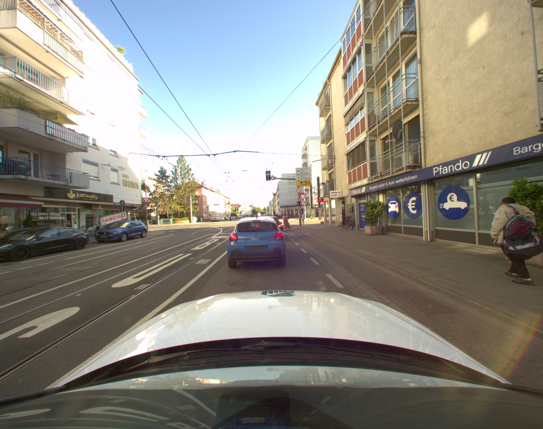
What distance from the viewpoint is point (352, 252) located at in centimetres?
762

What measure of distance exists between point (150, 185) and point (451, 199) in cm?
7552

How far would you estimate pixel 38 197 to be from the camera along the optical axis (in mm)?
13439

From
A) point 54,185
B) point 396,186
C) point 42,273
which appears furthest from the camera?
point 54,185

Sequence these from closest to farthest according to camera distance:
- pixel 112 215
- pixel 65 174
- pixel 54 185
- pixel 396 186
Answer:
pixel 396 186, pixel 54 185, pixel 65 174, pixel 112 215

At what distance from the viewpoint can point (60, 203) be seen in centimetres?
1536

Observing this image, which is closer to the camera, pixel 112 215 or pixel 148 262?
pixel 148 262

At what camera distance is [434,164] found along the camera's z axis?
724cm

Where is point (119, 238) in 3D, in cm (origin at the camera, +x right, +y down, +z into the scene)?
(-1136, 181, 1483)

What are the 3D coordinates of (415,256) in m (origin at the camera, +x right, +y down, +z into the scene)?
(4.12, 1.25, 5.98)

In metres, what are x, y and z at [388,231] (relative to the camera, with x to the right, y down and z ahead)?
(6.21, 1.00, 11.13)

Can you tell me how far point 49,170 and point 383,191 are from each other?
76.2ft

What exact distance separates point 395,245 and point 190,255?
792 cm

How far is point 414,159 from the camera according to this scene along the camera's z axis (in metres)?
8.66

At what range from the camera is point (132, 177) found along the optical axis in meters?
22.8

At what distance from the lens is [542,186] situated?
4.36 metres

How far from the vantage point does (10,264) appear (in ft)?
27.9

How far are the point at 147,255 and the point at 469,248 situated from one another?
1173 cm

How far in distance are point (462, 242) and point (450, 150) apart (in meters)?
3.19

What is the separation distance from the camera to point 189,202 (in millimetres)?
61633

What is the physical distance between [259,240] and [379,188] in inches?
323

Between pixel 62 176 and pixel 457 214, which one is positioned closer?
pixel 457 214

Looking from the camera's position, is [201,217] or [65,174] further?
[201,217]
